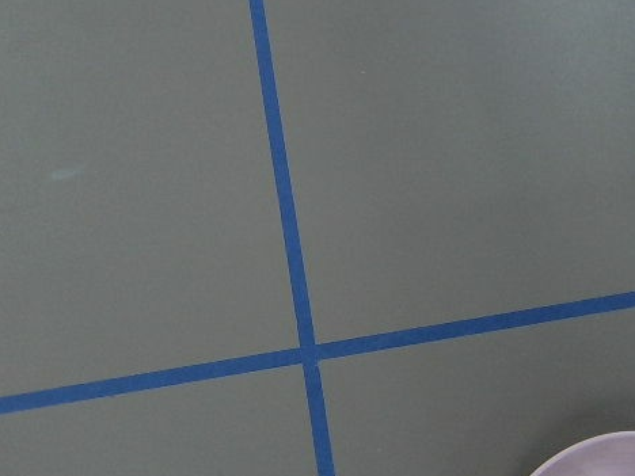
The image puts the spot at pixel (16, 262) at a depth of 41.7 centimeters.
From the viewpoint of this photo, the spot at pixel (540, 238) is 41.8 centimeters away.
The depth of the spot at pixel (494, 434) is 39.4 centimeters.
